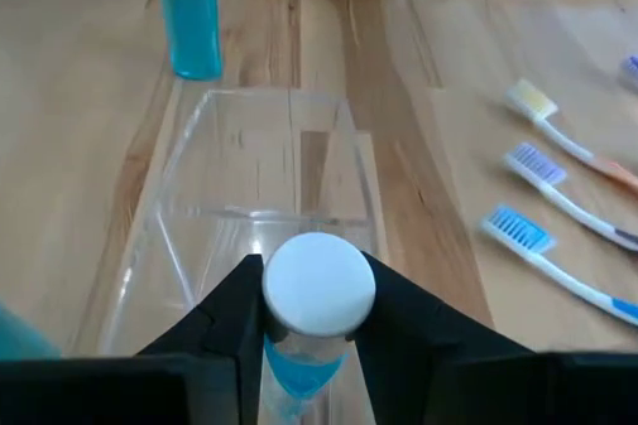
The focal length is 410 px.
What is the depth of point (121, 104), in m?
0.267
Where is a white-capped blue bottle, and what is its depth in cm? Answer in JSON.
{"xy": [190, 4], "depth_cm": 24.3}
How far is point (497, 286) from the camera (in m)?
0.194
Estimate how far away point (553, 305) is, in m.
0.188
